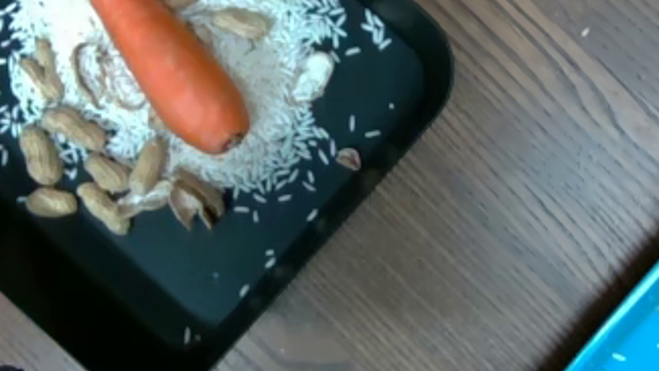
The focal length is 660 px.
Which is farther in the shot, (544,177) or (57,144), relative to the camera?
(57,144)

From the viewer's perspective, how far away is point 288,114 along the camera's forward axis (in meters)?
0.273

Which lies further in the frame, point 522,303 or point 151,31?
point 522,303

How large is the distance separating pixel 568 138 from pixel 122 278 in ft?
0.655

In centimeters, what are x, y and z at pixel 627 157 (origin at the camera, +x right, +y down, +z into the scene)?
(12.0, -1.1, 26.1)

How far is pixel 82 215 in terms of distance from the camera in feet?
0.961

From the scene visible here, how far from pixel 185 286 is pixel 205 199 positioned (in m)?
0.041

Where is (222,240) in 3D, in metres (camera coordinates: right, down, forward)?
(-0.046, 0.023, 0.286)

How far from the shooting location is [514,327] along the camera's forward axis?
0.275 metres

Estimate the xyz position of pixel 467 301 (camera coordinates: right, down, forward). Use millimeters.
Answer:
(58, 48, 277)

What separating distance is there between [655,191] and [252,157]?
0.542ft

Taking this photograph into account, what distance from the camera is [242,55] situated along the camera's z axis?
270mm

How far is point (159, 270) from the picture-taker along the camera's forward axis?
0.292 meters

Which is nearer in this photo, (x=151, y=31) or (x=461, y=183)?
(x=151, y=31)

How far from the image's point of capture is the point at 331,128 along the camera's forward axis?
273 millimetres

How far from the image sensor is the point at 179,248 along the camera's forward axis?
28.9 cm

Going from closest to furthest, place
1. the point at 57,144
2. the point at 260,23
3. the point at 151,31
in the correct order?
the point at 151,31 < the point at 260,23 < the point at 57,144

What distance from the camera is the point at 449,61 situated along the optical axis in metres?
0.247

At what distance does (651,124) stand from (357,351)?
0.154 metres

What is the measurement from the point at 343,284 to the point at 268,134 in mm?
71

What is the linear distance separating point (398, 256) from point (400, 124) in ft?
0.182

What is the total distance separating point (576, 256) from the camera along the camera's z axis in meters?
0.268

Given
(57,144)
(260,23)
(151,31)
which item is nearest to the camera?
(151,31)
